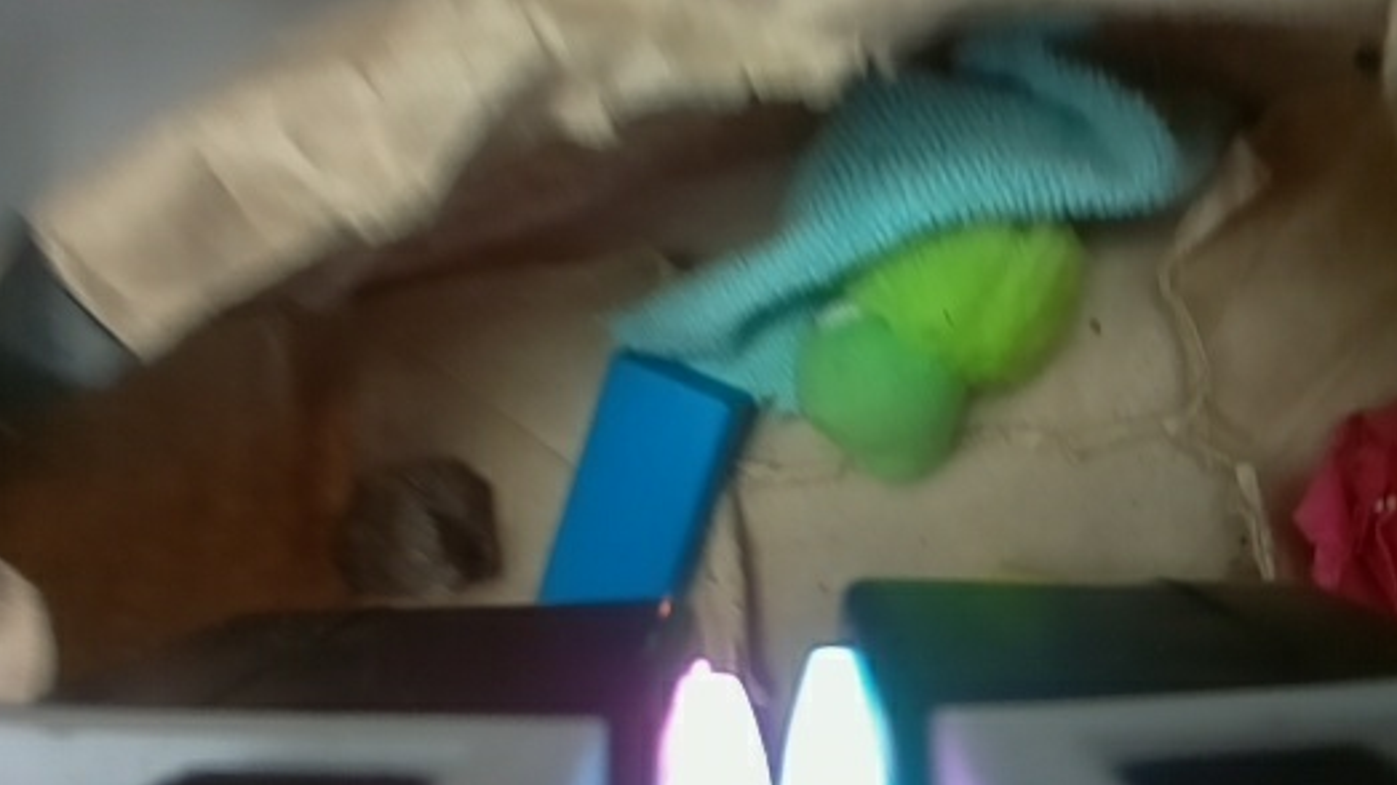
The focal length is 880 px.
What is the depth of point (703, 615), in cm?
23.4
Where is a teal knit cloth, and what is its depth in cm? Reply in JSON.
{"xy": [1021, 137], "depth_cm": 16.4}
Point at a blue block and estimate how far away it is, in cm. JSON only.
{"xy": [666, 439], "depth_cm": 23.1}
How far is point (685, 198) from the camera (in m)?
0.24
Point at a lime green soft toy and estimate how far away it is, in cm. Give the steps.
Location: (962, 311)
Opposite edges: (829, 436), (1052, 224)
Apparent size = sqrt((1052 - 829)^2 + (436 - 224)^2) = 308 px
Real size ≈ 6.5 cm
Depth = focal length * real size / apparent size = 880 * 6.5 / 308 = 18.6 cm
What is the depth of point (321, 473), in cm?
26.2
